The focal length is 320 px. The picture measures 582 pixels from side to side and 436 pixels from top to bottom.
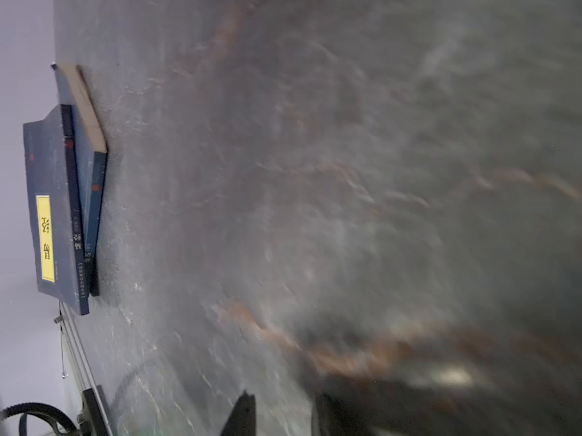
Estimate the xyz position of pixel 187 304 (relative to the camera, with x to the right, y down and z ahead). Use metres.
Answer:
(-0.053, 0.041, 0.163)

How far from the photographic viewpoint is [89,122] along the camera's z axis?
0.266 m

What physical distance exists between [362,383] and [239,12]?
0.118 m

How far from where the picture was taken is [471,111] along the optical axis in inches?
2.45

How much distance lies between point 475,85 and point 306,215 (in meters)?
0.051

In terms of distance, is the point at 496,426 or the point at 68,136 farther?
the point at 68,136

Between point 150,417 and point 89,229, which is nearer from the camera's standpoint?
point 150,417

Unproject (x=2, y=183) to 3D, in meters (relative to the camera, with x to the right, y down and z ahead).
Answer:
(-0.394, -0.044, 0.434)

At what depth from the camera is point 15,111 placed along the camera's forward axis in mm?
418

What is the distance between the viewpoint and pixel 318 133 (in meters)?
0.091

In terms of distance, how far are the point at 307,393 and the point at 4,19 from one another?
526 millimetres

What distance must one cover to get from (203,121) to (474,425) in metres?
0.130

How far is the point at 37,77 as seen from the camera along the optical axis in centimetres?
41.7

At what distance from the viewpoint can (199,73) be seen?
0.138 meters

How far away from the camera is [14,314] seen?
1.626ft

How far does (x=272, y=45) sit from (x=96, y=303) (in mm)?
326

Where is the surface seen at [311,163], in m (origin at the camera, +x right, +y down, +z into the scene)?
(0.006, -0.014, 0.094)

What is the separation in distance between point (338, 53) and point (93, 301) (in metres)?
0.359

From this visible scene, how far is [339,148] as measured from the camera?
0.086 m

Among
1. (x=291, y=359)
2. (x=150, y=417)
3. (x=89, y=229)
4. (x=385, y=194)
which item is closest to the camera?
(x=385, y=194)

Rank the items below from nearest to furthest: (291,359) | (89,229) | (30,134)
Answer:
(291,359)
(89,229)
(30,134)

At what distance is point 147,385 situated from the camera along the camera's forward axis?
0.220 meters

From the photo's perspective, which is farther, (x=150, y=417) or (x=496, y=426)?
(x=150, y=417)
